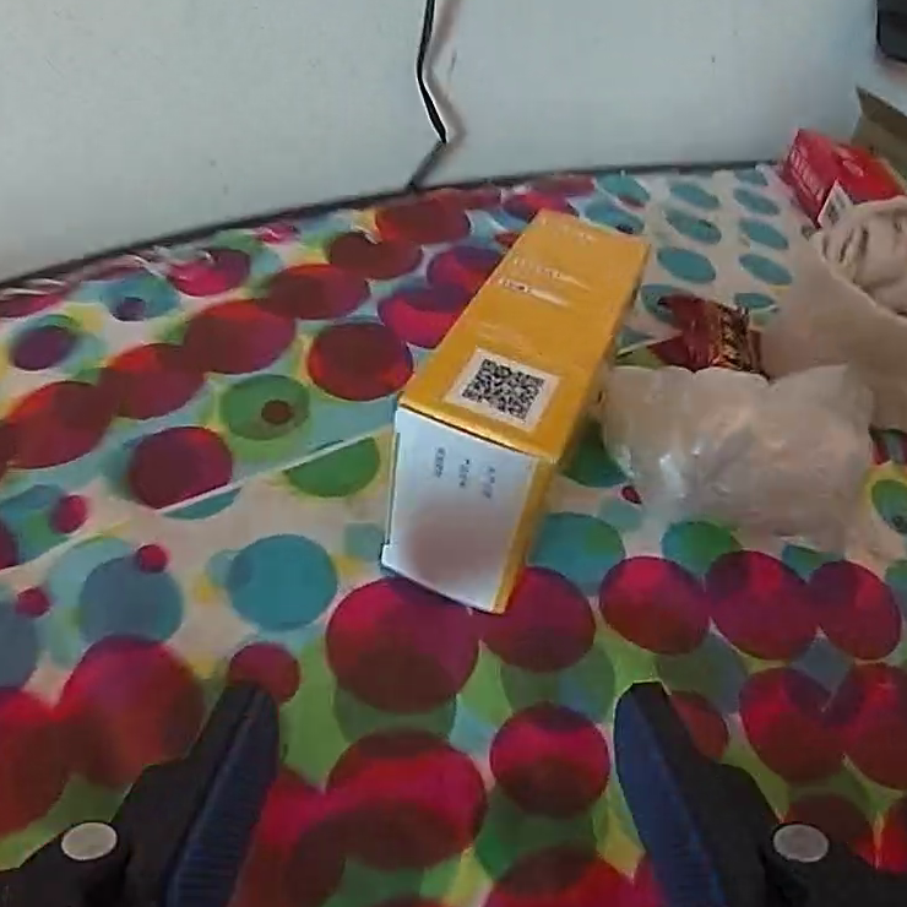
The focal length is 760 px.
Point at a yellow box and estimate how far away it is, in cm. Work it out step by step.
Pixel: (487, 423)
Edges: (422, 365), (577, 431)
Apparent size = √((577 − 422)² + (431 − 365)²) = 168 px
Physical size ≈ 3.0 cm
Distance = focal length × physical size / apparent size = 760 × 3.0 / 168 = 13.6 cm
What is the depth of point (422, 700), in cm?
14.9
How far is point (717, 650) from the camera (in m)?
0.165
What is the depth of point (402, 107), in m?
0.256
